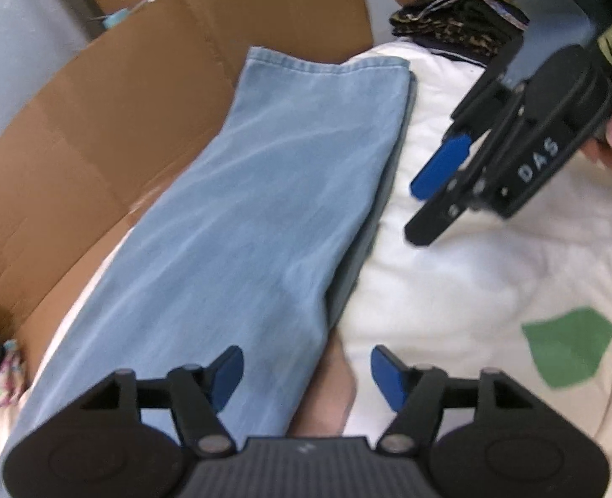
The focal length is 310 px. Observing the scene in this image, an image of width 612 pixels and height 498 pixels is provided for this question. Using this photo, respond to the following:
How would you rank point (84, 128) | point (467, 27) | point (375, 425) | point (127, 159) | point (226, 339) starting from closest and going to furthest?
point (375, 425) < point (226, 339) < point (467, 27) < point (84, 128) < point (127, 159)

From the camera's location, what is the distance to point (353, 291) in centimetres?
18.8

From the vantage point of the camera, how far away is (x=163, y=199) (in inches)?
11.65

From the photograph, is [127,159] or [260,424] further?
[127,159]

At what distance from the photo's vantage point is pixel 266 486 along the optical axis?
4.2 centimetres

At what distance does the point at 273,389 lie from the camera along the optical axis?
0.511ft

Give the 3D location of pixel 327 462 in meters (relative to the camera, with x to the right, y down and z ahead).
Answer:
(0.004, 0.041, 0.049)

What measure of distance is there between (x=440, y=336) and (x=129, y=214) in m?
0.418

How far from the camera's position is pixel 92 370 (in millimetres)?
199

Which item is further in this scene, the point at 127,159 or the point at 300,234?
the point at 127,159

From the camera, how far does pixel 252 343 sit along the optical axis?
0.585 ft

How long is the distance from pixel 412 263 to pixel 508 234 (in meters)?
0.068

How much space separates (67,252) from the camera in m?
0.367

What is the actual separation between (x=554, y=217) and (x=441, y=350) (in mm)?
121

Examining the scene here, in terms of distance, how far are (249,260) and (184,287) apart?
0.186ft

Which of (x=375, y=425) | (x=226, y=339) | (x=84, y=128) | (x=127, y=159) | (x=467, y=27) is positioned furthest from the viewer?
(x=127, y=159)

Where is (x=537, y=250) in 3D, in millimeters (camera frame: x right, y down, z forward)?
(143, -1, 150)

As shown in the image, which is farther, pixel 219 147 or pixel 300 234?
pixel 219 147

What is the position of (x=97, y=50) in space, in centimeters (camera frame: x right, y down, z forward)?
(-23.9, -23.6, 23.6)

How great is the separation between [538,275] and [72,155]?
1.589ft

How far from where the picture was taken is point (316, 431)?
14.3 cm

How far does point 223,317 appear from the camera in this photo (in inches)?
7.74

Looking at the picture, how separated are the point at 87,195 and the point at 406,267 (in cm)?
40.6
